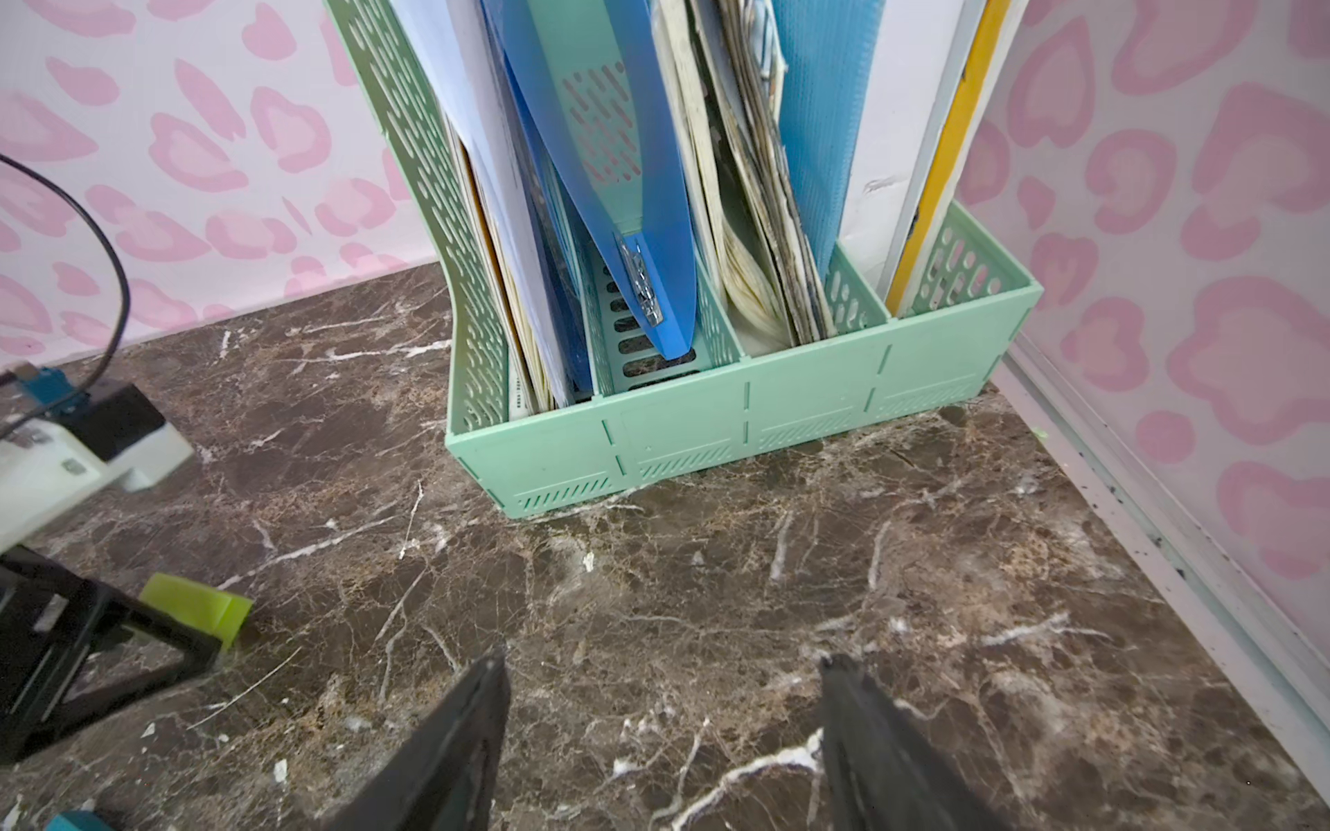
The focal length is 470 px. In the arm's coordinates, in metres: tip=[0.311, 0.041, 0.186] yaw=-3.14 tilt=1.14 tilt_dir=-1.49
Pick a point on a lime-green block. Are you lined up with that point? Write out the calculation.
Lime-green block: at (205, 607)
Where the gripper would land if lowered straight down: (714, 758)
Error right in the image ≈ -0.289 m
Error up in the image ≈ 0.063 m
Image right, in the arm's axes = (cos(yaw), sin(yaw)) = (cos(-3.14), sin(-3.14)) = (-1.000, -0.002)
Image up, in the arm's axes = (-sin(yaw), cos(yaw)) = (0.002, -1.000)
Move = error right · image right + error up · image up = -0.289 · (-1.000, -0.002) + 0.063 · (0.002, -1.000) = (0.289, -0.062) m
New position = tip + move = (0.311, 0.041) + (0.289, -0.062) = (0.600, -0.021) m
Distance to move = √(0.289² + (-0.062)²) = 0.296 m
Lined up (within 0.02 m)? 0.296 ≥ 0.02, so no
